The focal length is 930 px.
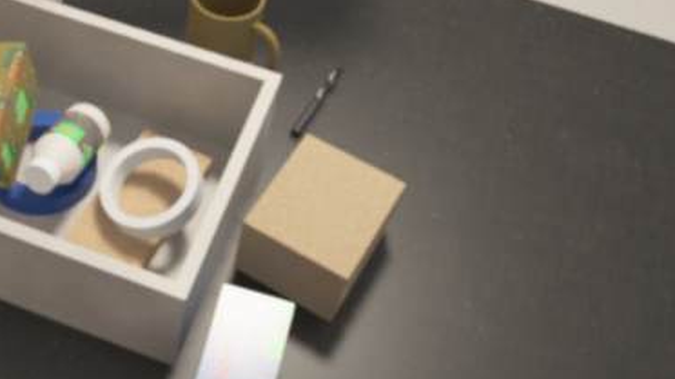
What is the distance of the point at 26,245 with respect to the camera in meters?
0.728

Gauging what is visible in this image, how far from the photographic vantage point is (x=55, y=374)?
787 mm

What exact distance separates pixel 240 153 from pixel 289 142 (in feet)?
0.586

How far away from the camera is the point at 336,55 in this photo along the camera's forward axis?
1.082 metres

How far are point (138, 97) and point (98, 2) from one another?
0.617ft

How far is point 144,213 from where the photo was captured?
2.856 ft

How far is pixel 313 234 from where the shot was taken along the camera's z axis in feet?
2.740

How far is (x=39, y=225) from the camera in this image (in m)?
0.866

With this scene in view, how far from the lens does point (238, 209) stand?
908mm

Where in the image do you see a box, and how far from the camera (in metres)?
(316, 225), 0.842 metres

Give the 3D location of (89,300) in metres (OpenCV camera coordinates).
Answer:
(-0.207, 0.094, 0.768)

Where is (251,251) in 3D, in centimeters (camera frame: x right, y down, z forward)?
(-7.8, 5.6, 85.5)

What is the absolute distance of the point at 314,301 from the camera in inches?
34.04
